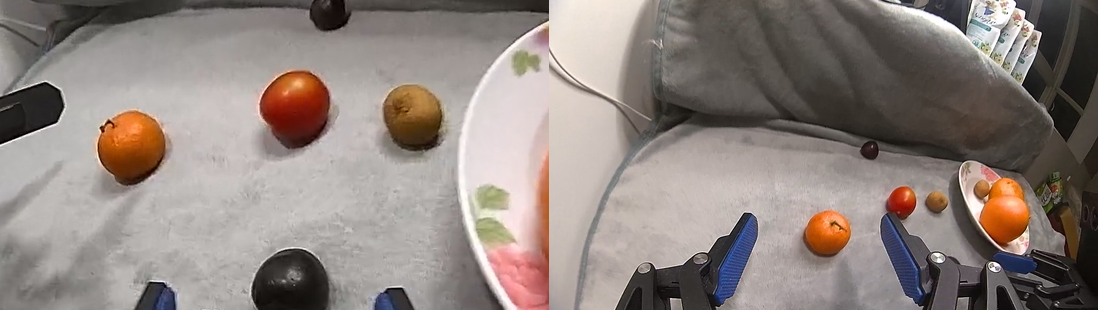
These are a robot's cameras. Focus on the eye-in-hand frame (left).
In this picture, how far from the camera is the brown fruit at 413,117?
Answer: Relative to the camera, the brown fruit at 413,117 sits at a depth of 7.5 inches.
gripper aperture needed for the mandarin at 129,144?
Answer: In reality, the mandarin at 129,144 is 1.5 inches wide.
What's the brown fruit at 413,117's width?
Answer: The brown fruit at 413,117 measures 1.0 inches across.
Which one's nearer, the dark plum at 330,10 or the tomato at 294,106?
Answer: In the depth comparison of the dark plum at 330,10 and the tomato at 294,106, the closer one is the tomato.
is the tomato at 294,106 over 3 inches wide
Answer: No
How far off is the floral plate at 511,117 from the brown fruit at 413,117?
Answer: The estimated distance from the floral plate at 511,117 to the brown fruit at 413,117 is 1.6 inches.
